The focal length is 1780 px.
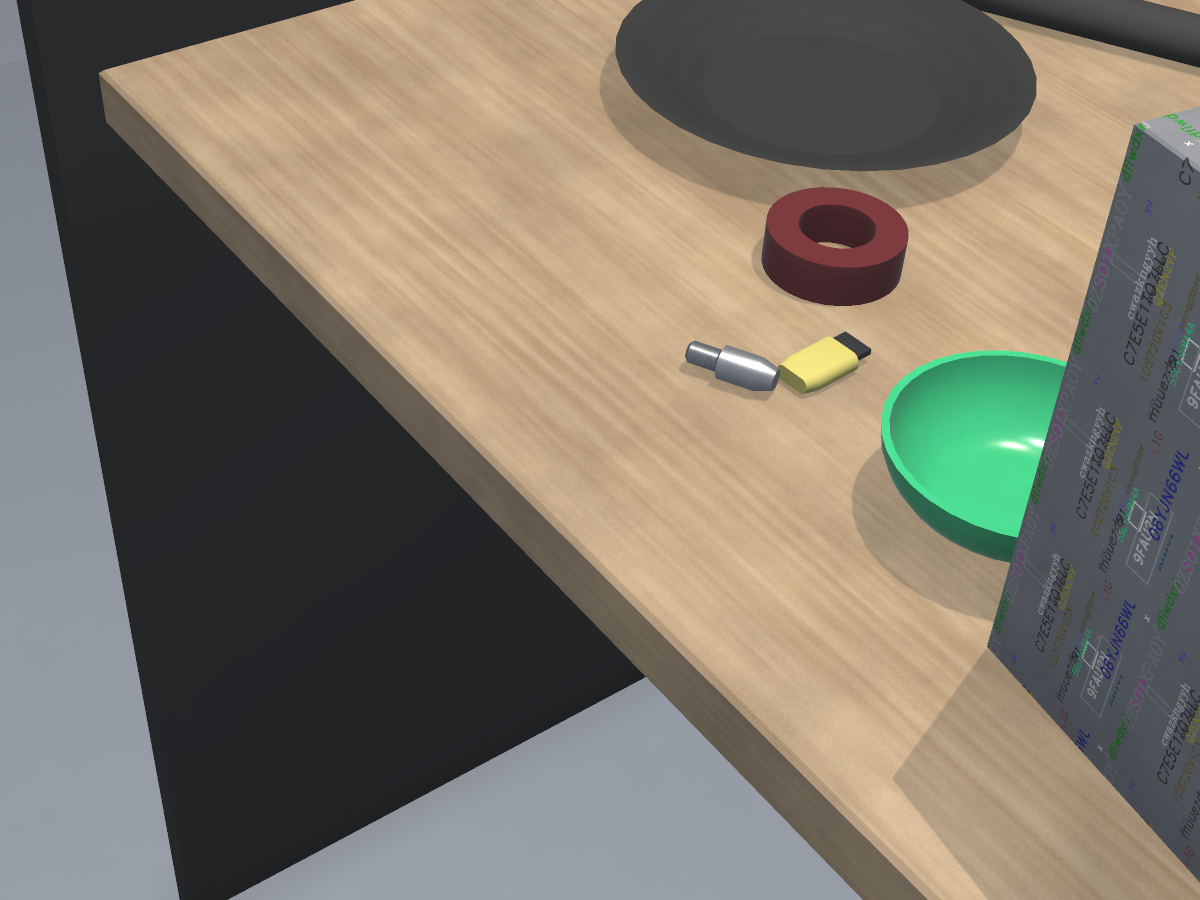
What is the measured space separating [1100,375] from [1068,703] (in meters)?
0.114

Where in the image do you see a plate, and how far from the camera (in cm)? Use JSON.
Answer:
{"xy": [830, 78], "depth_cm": 85.0}

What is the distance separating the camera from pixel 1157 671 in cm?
50.4

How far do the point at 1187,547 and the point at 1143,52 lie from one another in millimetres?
478

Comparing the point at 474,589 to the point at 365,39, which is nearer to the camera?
the point at 365,39

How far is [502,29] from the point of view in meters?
0.879

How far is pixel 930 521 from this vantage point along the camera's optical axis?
23.38 inches

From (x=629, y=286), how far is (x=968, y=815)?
278mm

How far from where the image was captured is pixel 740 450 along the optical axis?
649 mm

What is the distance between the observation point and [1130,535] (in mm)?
498

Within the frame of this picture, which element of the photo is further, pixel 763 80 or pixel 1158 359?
pixel 763 80

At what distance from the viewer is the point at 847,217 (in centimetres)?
74.3

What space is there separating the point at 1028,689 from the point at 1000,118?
33.0 centimetres

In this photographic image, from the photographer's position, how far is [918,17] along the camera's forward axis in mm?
880

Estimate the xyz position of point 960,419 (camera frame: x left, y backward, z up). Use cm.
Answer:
(-13.2, -65.0, 1.1)

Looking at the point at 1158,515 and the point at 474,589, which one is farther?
the point at 474,589

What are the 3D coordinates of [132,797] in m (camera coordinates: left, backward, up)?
(0.373, -1.418, -0.277)

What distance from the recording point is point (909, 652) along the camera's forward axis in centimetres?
57.7
